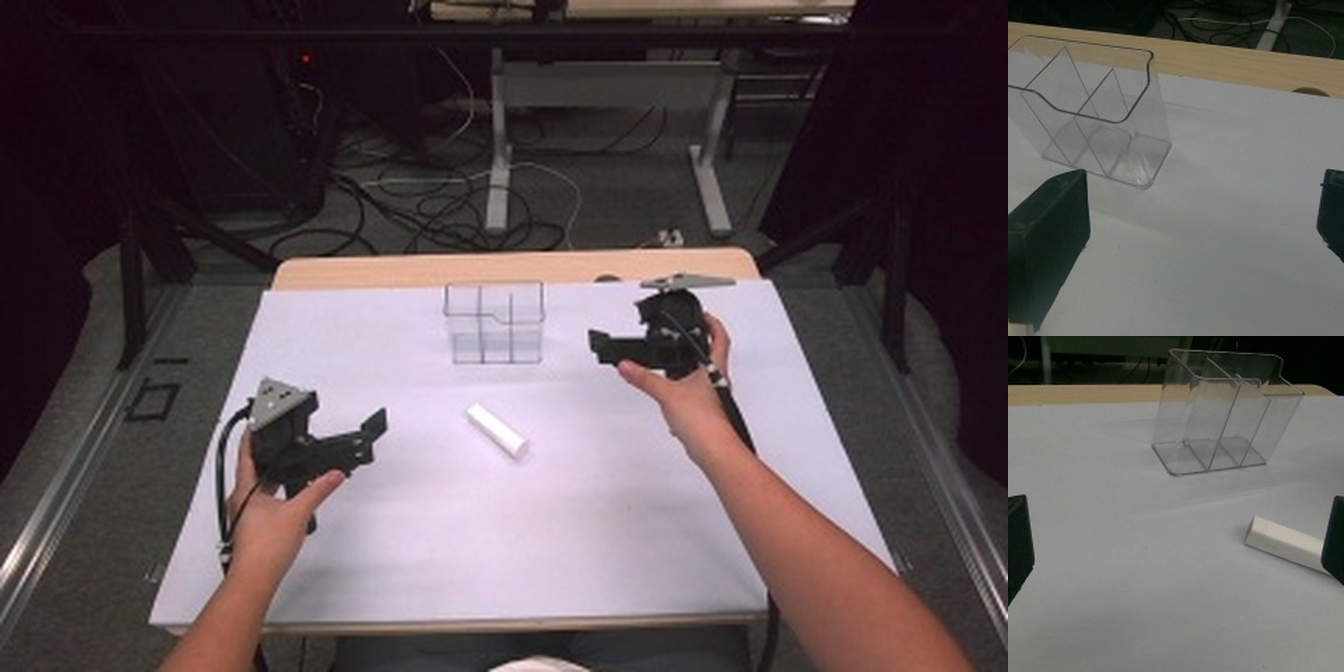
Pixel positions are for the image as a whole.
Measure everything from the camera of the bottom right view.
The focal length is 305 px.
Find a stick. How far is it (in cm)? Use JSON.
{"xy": [1285, 544], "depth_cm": 24.5}
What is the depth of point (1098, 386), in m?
0.465
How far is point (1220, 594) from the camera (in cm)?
22.0
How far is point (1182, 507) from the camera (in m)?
0.277
